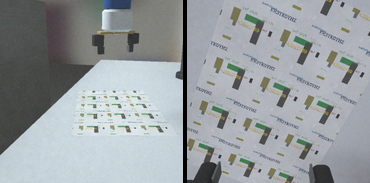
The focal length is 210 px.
(1) What distance is pixel (305, 55) from the camera at?
Solution: 273mm
(2) Pixel (265, 32) and pixel (360, 133): which is further from the camera?
Solution: pixel (360, 133)
(3) Checking: how far is pixel (358, 75) from my camera right now?
Solution: 283mm
(4) does the camera sit more than 710mm from pixel (189, 145)
Solution: no
(5) Camera-wise, pixel (336, 18) or pixel (236, 155), which is closer?
Solution: pixel (336, 18)
